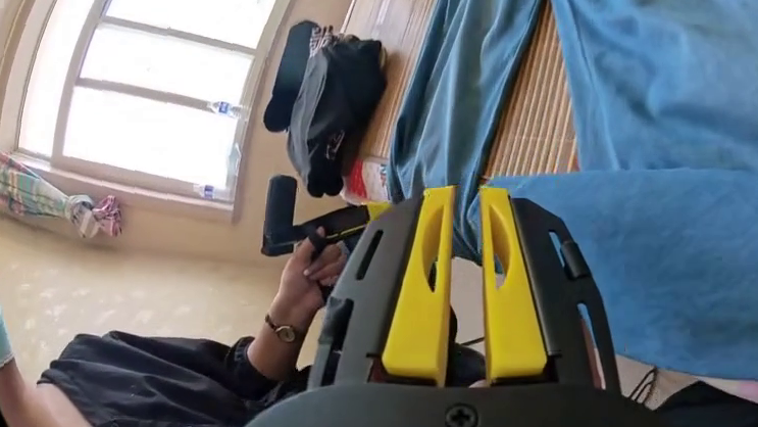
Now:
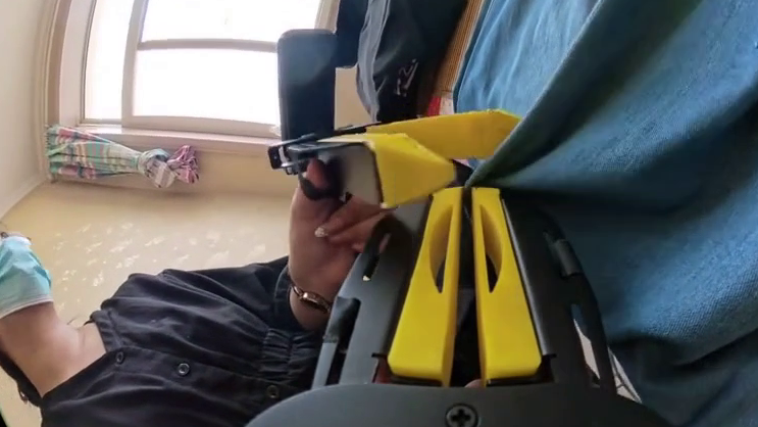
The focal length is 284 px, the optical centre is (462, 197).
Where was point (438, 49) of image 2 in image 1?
[361, 121]
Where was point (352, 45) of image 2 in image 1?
[285, 113]
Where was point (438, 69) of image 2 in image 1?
[361, 138]
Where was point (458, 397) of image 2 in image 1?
on the gripper
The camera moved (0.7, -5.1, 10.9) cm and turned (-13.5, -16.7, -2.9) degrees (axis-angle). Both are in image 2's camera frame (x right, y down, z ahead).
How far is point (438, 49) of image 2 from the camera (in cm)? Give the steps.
In image 1: (361, 121)
Lens distortion: too large to triangulate
Estimated depth ≈ 49.4 cm
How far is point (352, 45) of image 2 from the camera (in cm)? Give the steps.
In image 1: (285, 113)
Lens distortion: too large to triangulate
Estimated depth ≈ 69.3 cm
